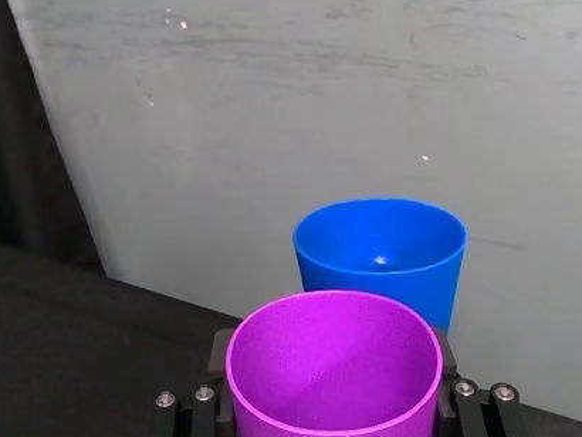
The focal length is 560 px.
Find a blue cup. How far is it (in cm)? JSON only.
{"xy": [382, 246], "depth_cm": 21.3}
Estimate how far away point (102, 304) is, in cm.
48.2
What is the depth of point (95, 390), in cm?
38.8
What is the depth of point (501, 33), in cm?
52.2
